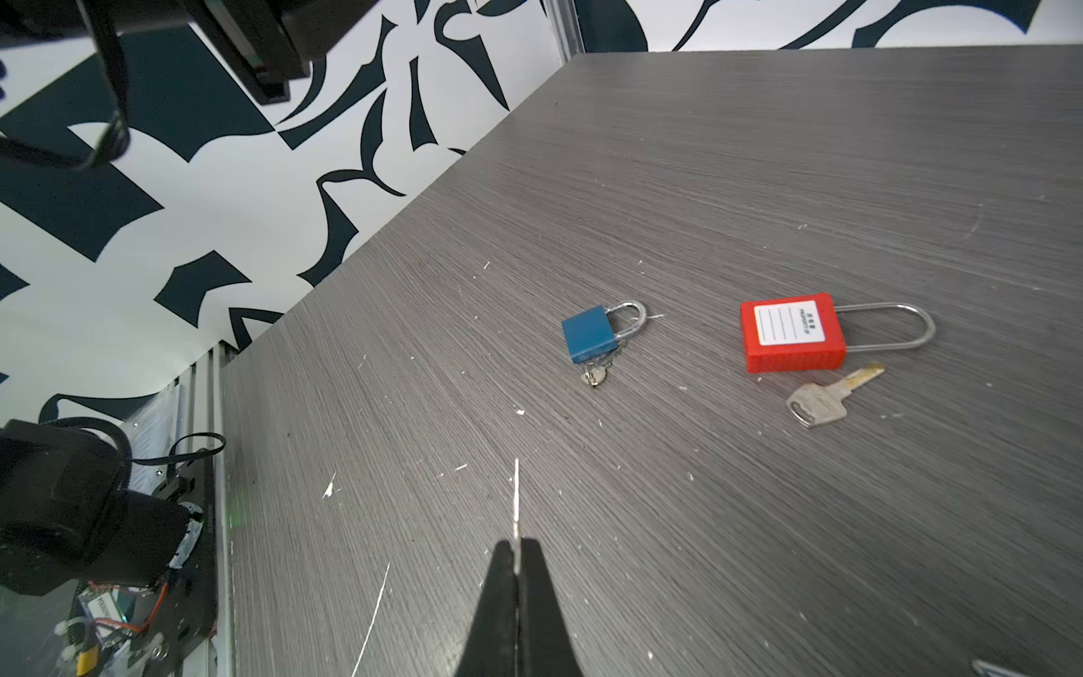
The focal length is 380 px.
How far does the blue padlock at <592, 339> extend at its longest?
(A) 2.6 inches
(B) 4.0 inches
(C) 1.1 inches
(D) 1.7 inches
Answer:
A
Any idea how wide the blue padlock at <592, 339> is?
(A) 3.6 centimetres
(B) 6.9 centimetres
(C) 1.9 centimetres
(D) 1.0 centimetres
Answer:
A
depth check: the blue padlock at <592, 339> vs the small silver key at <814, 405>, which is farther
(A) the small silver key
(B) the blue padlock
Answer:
B
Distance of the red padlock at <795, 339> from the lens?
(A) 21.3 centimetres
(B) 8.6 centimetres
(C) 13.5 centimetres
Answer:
A
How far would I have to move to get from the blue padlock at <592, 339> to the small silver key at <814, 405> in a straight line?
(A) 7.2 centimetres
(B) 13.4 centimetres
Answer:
B
